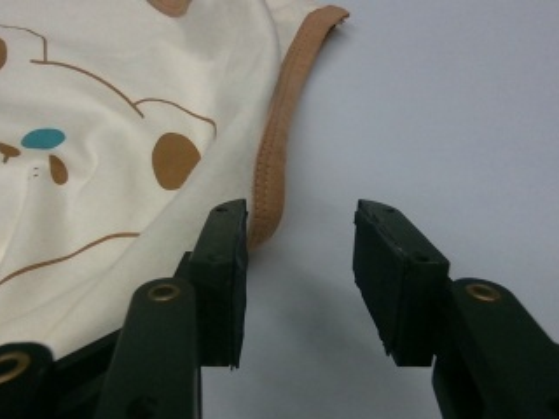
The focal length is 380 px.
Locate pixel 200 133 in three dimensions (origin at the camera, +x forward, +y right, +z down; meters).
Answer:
(0.154, -0.032, -0.031)

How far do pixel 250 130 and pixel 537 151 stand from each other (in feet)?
0.38

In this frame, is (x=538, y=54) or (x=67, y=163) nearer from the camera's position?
(x=67, y=163)

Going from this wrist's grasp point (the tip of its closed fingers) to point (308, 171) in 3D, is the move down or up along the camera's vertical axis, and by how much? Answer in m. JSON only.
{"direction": "up", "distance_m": 0.021}

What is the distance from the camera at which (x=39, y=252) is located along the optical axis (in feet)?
0.42

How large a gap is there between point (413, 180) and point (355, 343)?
6.6 cm

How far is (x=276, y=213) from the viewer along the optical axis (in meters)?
0.12

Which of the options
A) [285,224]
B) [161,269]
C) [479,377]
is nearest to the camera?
[479,377]

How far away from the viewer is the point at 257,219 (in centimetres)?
11.6

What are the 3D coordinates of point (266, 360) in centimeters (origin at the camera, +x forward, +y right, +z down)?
(11.3, -0.4, 4.5)

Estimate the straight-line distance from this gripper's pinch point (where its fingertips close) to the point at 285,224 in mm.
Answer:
20

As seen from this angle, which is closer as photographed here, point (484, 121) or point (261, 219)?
point (261, 219)

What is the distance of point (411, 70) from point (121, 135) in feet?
0.43

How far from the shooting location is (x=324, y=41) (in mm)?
180

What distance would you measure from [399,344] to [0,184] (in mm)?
149

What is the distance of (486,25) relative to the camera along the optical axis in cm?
19.1

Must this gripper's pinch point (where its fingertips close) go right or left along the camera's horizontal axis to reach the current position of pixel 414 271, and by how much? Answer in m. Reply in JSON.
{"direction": "right", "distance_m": 0.019}

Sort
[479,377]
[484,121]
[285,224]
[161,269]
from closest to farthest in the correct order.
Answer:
[479,377] < [161,269] < [285,224] < [484,121]

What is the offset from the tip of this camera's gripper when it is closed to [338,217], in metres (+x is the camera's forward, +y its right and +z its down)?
(0.024, 0.015, -0.004)

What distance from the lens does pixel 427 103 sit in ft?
0.54

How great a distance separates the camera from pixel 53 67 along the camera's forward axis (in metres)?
0.17

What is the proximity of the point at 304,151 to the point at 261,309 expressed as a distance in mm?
65

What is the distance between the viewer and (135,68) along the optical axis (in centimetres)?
17.1

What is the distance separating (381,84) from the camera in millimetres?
169

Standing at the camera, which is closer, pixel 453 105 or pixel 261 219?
pixel 261 219

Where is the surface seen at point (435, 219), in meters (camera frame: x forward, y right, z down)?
(0.138, 0.056, 0.003)

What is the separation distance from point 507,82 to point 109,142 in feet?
0.57
